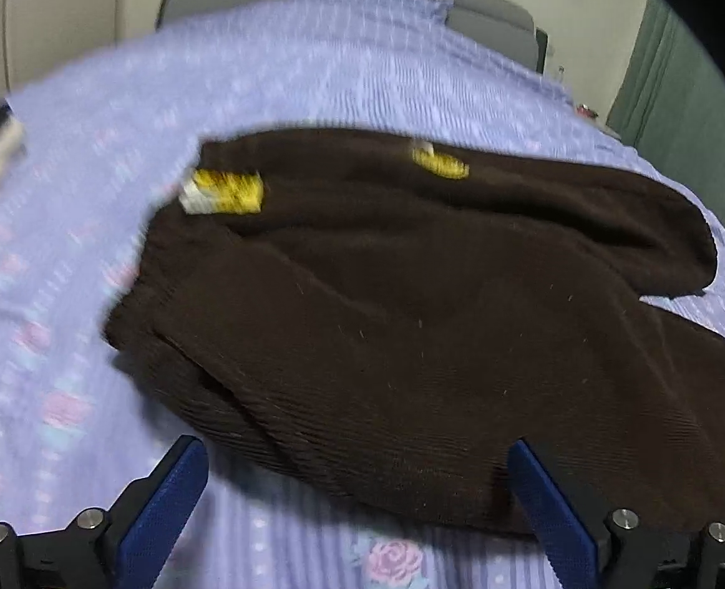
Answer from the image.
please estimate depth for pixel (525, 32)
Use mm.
Roughly 1353 mm
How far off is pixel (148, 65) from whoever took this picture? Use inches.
Roughly 20.0 in
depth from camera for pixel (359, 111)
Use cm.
Roughly 37.2 cm
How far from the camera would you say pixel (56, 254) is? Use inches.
Roughly 7.0 in
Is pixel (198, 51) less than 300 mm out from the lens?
No
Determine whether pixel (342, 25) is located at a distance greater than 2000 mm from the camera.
No
